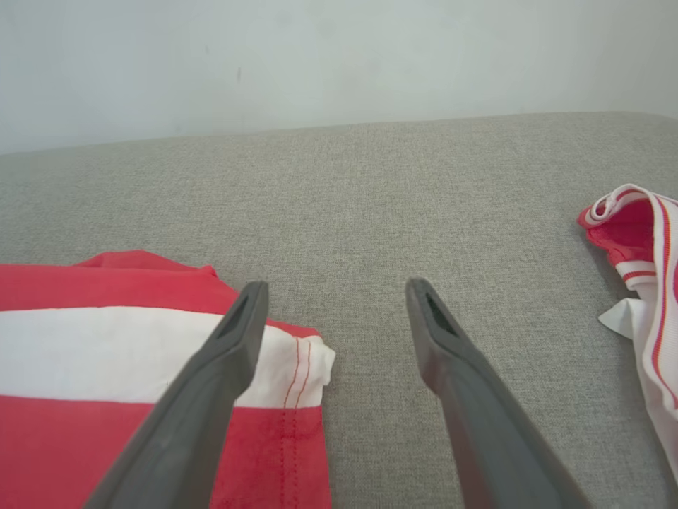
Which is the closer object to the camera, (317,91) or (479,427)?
(479,427)

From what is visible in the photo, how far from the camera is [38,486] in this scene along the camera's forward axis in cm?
11.5

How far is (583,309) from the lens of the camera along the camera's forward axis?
18.1 centimetres

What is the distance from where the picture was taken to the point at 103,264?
177 millimetres

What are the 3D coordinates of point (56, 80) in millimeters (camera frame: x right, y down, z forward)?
(-400, -247, 496)

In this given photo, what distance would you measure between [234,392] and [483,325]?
14.2cm

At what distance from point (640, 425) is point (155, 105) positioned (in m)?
0.630

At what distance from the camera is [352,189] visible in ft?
0.871

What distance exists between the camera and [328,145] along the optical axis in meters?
0.321

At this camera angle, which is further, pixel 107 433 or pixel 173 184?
pixel 173 184

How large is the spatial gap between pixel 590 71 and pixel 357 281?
1.606 ft

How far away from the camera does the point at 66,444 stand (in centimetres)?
12.2

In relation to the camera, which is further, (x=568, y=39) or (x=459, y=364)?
(x=568, y=39)

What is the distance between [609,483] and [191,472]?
16.8 centimetres

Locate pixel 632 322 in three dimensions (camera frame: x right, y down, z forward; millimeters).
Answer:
(142, 33, 156)

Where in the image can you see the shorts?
(3, 425)

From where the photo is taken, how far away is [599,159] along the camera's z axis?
27.3 cm

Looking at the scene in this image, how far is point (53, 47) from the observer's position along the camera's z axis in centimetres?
46.7
